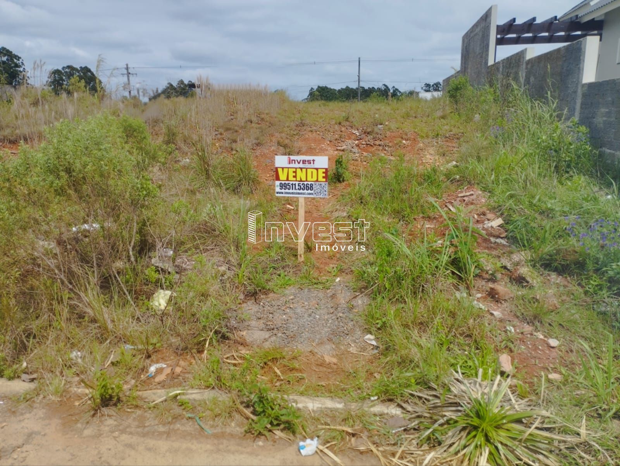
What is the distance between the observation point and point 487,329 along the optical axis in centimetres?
306

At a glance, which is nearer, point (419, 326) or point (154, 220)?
point (419, 326)

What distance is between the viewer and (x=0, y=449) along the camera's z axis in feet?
7.70

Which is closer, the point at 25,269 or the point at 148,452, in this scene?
the point at 148,452

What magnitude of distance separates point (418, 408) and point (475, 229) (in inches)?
76.6

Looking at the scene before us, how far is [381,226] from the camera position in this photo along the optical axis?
454cm

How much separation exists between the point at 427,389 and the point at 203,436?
130 cm

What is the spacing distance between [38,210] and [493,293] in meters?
3.57

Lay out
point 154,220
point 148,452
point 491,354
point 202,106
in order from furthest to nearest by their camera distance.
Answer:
point 202,106 > point 154,220 > point 491,354 > point 148,452

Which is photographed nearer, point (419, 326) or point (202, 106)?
point (419, 326)

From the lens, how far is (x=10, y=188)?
3.33 meters

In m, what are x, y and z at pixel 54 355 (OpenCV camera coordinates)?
(-1.68, 0.81, 2.92)

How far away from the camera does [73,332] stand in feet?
10.2

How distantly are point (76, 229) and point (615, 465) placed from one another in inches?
150

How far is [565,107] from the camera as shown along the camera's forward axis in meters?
6.09

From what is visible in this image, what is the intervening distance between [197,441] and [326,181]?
241cm

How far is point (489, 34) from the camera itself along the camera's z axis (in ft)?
31.2

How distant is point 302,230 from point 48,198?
6.88ft

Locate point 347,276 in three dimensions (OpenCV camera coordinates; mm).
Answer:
(332, 392, 3986)

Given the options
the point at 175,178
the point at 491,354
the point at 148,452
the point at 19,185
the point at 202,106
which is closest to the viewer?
the point at 148,452

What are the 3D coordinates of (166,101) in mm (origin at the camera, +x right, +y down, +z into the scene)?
(-3095, -2843, 9594)

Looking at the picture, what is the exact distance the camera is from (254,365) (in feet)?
9.59

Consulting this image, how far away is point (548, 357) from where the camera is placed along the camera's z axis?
2.90 m
